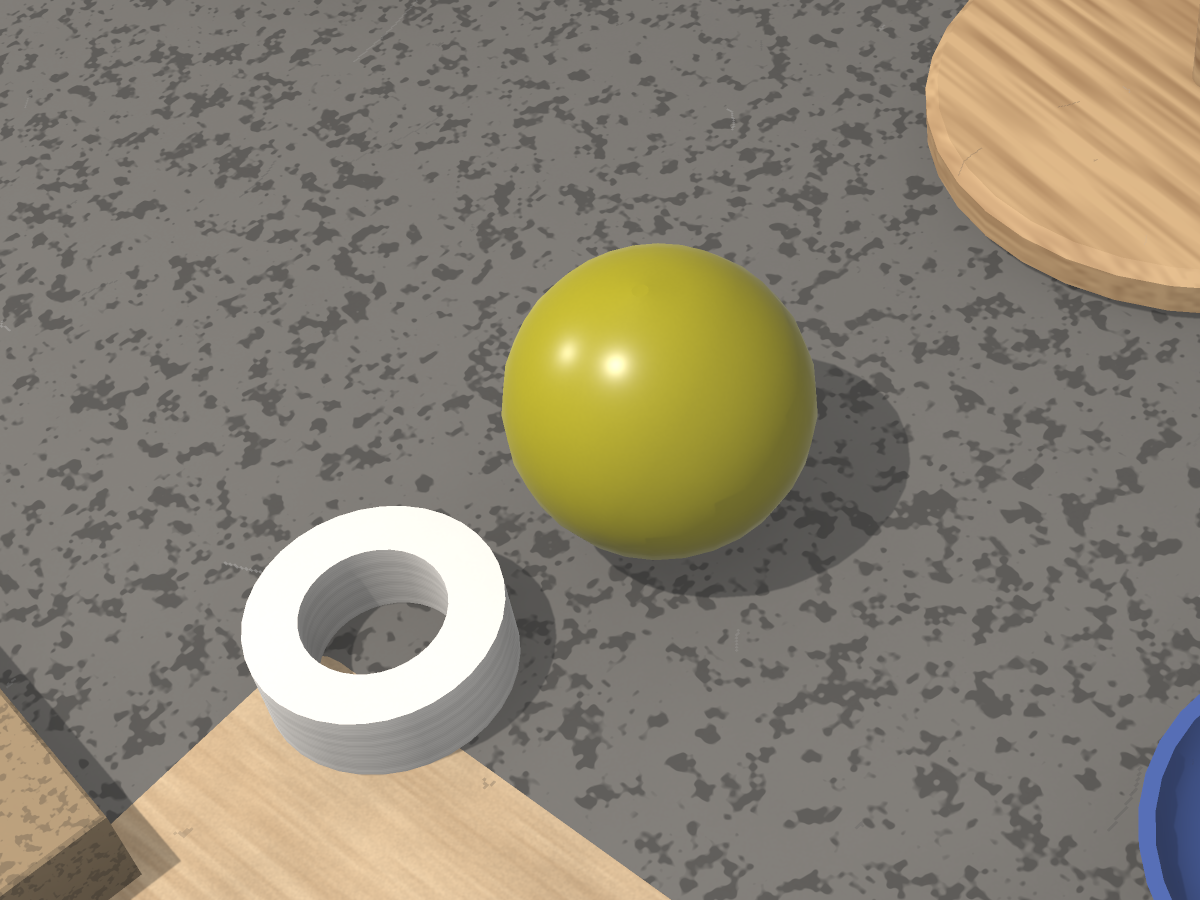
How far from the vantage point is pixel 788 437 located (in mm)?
412

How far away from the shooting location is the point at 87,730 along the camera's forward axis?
437mm

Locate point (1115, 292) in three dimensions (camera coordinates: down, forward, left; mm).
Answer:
(-37, 472, -120)

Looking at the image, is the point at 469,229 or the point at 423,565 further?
the point at 469,229

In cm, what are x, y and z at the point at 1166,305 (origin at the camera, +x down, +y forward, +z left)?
(-3.3, 46.9, -13.0)

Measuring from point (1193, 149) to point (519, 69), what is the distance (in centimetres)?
18.5

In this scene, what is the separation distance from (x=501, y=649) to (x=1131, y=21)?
0.787 ft

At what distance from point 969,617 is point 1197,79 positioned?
163 mm

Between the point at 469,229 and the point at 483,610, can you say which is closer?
the point at 483,610

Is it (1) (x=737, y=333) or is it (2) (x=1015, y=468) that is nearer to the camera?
(1) (x=737, y=333)

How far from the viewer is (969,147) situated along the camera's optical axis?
0.499m

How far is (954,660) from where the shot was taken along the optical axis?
0.419m

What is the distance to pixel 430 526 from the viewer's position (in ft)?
1.431

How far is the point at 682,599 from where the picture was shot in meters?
0.439

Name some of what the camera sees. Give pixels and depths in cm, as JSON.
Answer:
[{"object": "ball", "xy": [659, 401], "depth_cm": 39.8}]

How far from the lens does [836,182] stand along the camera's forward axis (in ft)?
1.698

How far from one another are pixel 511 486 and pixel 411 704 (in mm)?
75

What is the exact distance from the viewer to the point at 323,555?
1.427ft
